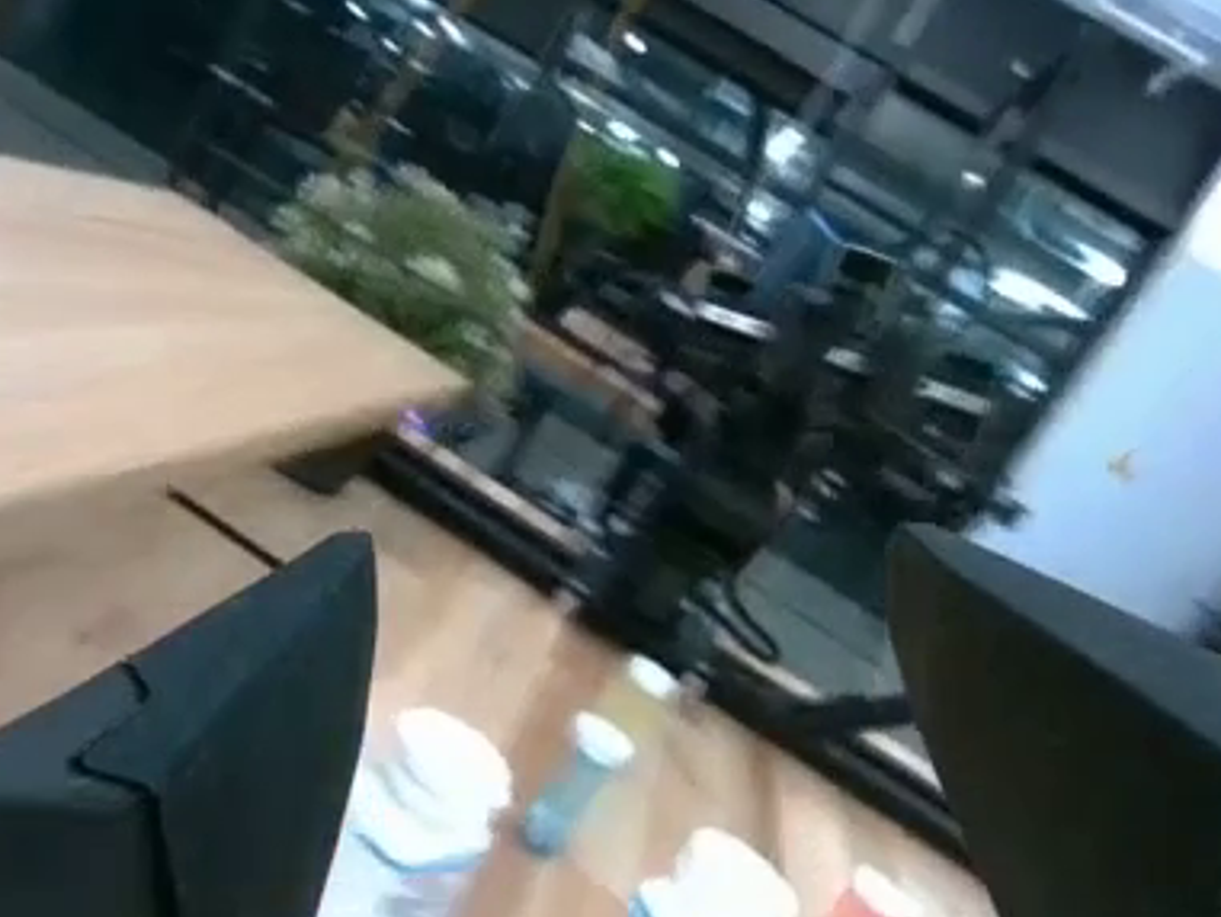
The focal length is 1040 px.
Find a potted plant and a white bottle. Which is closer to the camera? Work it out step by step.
Potted plant: at (379, 235), depth ≈ 64.3 cm
White bottle: at (713, 912), depth ≈ 35.5 cm
Depths: 35.5 < 64.3
Closer to the camera: white bottle
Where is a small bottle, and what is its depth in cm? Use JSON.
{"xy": [600, 755], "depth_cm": 45.2}
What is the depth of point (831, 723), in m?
0.785
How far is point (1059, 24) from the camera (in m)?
4.227
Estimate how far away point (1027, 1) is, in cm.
423.2
